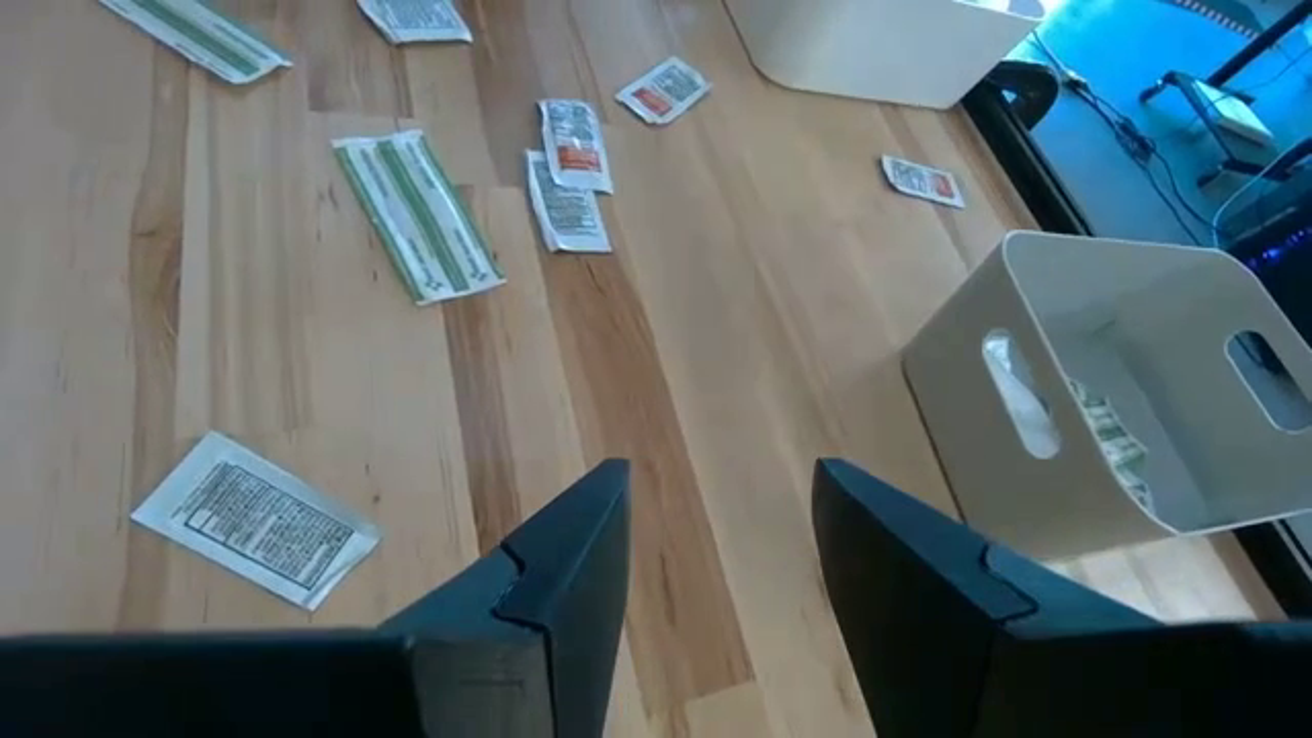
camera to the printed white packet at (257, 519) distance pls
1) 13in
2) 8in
2) 8in
